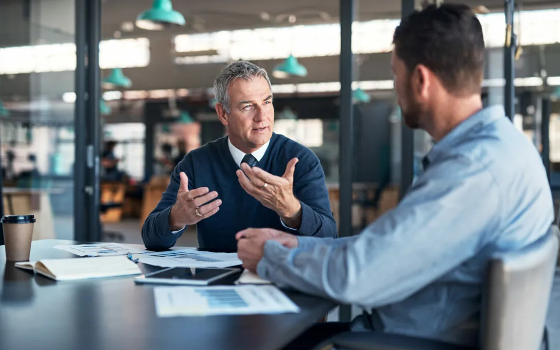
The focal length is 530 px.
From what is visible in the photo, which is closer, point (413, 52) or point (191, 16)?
point (413, 52)

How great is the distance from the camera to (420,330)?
3.54ft

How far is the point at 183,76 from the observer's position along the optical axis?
12.8 m

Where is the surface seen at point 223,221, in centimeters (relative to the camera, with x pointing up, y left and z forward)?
(-18, 22, 209)

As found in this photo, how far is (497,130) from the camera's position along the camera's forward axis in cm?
109

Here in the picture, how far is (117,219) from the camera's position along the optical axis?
12542 millimetres

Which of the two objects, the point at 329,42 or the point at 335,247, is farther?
the point at 329,42

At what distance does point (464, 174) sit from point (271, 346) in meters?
0.48

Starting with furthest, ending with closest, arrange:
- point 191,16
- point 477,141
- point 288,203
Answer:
point 191,16 > point 288,203 > point 477,141

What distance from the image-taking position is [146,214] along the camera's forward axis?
10.5 meters

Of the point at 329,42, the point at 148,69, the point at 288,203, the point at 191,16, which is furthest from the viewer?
the point at 148,69

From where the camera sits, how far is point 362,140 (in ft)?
13.0

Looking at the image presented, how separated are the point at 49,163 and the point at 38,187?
0.26m

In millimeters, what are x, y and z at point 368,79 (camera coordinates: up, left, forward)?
(1174, -1089, 6528)

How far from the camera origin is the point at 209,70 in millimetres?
12365

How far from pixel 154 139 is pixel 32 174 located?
12083 millimetres

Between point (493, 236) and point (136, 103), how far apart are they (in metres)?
16.4

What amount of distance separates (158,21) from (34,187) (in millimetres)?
1982

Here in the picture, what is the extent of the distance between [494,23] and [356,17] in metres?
1.18

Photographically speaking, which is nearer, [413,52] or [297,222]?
[413,52]

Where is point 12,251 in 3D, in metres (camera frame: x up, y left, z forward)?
(-0.23, 0.80, 1.59)

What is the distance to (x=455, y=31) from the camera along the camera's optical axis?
3.60 ft

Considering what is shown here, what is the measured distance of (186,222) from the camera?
179 cm
